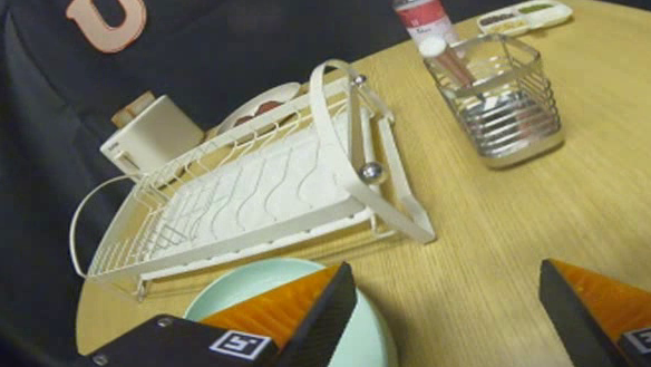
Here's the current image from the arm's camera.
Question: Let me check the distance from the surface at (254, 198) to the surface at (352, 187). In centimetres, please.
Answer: 25.6

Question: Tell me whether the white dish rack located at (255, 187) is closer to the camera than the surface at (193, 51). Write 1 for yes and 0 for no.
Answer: 1

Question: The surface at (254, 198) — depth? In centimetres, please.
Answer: 43.5

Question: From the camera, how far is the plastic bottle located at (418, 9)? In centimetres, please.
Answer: 40.1

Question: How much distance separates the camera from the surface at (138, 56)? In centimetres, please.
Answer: 78.7

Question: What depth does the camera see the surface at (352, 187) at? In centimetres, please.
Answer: 20.1

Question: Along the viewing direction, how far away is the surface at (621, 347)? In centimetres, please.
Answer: 6.0

